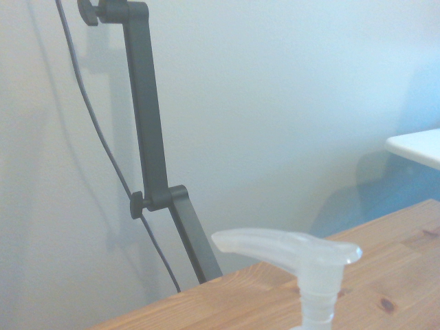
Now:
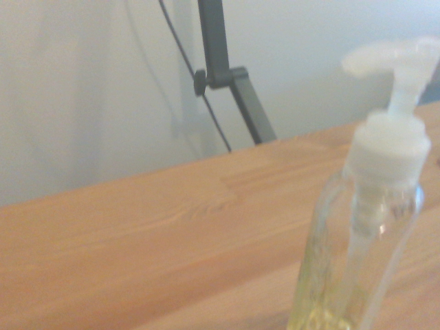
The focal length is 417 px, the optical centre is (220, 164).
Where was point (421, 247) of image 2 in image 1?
out of view
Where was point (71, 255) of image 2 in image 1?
out of view
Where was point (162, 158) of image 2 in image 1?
[94, 273]
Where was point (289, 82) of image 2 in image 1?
[233, 189]
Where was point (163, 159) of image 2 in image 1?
[95, 274]
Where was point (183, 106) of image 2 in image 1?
[120, 218]
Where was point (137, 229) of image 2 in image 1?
out of view
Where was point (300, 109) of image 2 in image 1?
[245, 214]
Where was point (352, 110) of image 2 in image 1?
[296, 213]
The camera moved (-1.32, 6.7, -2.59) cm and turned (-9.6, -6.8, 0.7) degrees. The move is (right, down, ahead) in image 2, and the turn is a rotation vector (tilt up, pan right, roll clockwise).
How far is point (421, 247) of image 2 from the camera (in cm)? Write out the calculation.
Same point in image 1: out of view, so can't triangulate
Estimated depth ≈ 32.1 cm
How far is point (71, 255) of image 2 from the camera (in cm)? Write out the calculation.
Same point in image 1: out of view, so can't triangulate
Estimated depth ≈ 28.8 cm
